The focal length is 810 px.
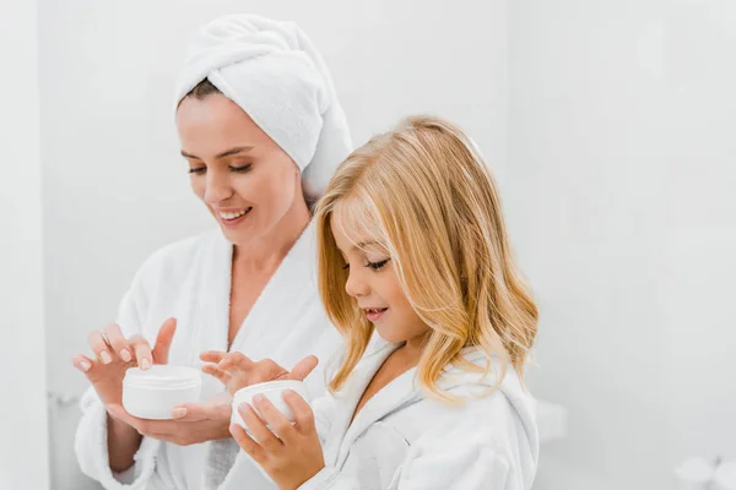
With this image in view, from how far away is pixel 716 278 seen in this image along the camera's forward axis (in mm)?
1373

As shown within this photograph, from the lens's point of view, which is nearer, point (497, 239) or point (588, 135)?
point (497, 239)

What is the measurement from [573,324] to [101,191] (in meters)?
0.95

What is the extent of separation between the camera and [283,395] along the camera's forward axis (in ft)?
3.36

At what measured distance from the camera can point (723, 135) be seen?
1.35 m

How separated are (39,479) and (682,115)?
128 cm

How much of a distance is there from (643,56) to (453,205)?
643 mm

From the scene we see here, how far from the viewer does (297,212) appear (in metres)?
1.36

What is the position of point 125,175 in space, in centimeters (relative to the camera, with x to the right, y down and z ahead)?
(-43, -12, 145)

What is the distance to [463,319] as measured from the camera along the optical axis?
3.39 ft

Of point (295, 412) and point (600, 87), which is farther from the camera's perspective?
point (600, 87)

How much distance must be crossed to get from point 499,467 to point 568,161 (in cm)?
84

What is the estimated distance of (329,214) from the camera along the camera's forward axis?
3.76ft

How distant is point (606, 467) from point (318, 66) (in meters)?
0.95

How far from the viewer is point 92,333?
1.26 meters

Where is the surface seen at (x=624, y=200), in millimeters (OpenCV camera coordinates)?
(482, -84, 1523)

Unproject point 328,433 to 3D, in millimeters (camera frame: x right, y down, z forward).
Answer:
(-60, 284, 1227)

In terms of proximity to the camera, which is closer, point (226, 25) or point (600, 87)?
point (226, 25)

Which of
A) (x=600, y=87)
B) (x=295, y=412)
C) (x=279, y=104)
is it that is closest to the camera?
(x=295, y=412)

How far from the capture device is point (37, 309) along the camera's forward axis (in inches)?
55.0

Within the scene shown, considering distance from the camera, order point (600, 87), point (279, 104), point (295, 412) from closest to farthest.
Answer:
point (295, 412), point (279, 104), point (600, 87)

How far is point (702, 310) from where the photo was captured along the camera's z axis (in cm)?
140

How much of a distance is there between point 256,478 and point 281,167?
0.50 metres
